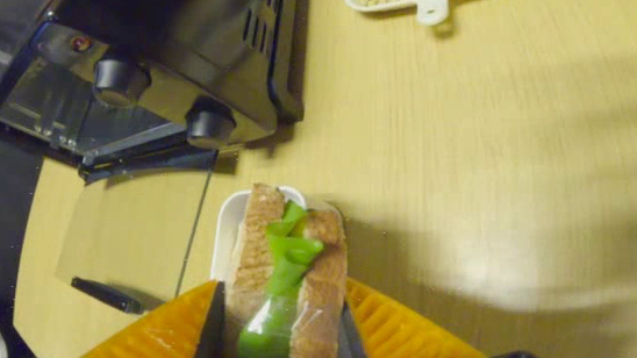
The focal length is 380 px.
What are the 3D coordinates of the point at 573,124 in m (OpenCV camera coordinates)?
(0.141, -0.027, 0.169)

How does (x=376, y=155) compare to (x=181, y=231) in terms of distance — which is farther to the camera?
(x=181, y=231)

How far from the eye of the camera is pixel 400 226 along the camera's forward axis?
216 mm

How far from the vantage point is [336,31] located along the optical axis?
11.65 inches

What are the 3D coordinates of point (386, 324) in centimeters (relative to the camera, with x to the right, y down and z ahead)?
(2.3, 5.3, 11.2)

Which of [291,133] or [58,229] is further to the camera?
[58,229]

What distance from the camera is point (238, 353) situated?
0.11 m

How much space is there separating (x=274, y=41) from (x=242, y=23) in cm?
3.7

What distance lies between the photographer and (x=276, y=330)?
0.375 feet

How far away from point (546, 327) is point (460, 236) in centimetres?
7.7

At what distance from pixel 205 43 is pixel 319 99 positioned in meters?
0.11

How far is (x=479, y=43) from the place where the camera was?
218 mm

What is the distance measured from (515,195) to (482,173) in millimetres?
24

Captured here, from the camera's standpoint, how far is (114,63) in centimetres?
16.9

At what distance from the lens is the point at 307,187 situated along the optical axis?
0.27 meters

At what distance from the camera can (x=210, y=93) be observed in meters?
0.21

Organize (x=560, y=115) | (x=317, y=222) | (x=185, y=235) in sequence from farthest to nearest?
(x=185, y=235), (x=560, y=115), (x=317, y=222)

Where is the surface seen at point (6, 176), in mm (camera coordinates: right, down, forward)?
(-941, 23, 866)

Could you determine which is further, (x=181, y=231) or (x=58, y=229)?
(x=58, y=229)

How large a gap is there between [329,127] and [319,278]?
0.17 metres

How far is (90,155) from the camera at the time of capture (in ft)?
1.31

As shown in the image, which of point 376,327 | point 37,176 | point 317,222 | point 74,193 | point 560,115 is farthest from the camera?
point 37,176

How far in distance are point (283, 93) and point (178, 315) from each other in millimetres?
196
